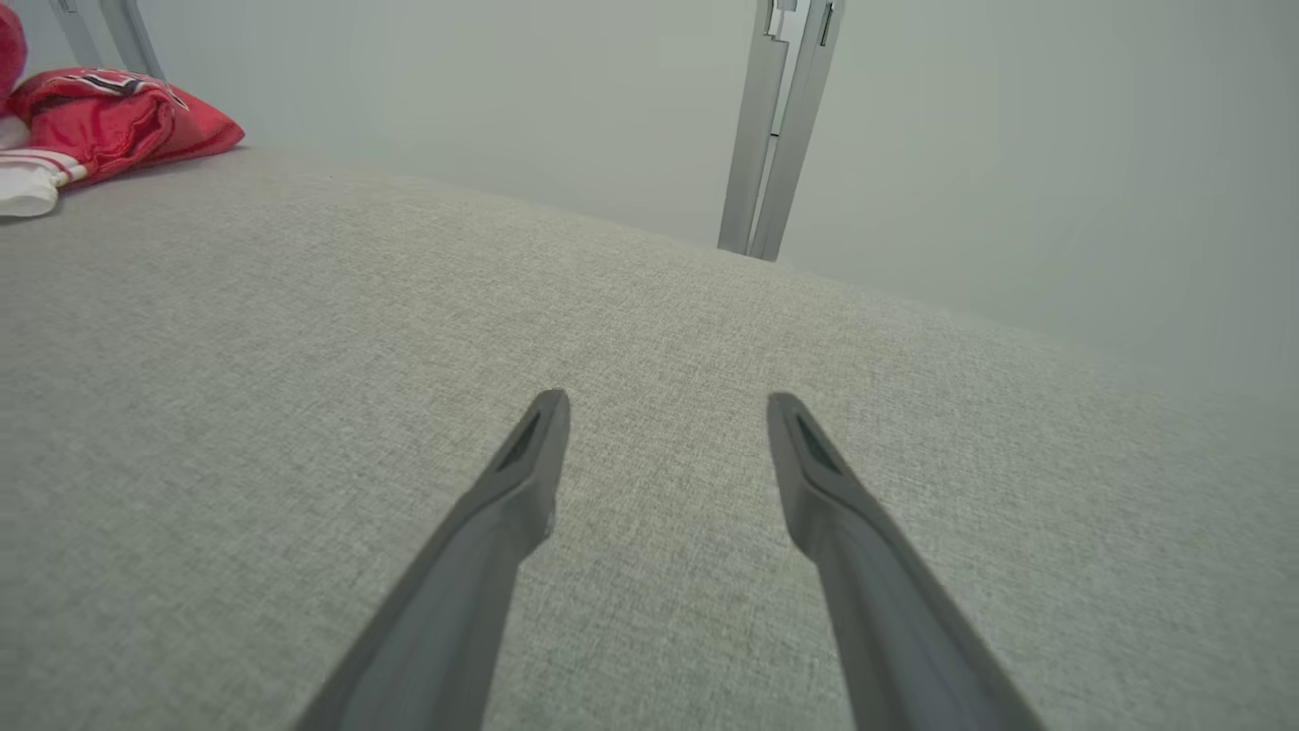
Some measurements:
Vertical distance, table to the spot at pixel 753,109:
2.2 centimeters
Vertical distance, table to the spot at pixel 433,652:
6.0 centimeters
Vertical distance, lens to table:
12.4 centimeters
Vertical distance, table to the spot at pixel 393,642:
6.1 centimeters
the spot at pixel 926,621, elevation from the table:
6.7 centimeters
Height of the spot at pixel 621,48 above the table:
6.2 centimeters
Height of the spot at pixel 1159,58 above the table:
12.1 centimeters
